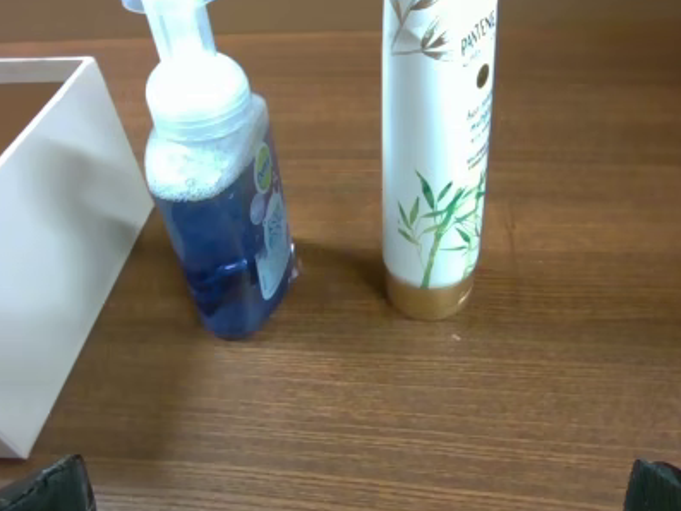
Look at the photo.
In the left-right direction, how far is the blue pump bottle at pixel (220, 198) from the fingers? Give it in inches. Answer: 2.6in to the left
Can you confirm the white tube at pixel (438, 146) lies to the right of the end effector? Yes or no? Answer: Yes
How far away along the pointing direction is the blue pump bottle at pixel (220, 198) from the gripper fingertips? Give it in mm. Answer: About 155mm
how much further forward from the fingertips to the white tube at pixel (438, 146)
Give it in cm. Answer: About 15.1cm
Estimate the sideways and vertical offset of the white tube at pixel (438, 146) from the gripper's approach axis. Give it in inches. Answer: 1.0in to the right, 1.1in up
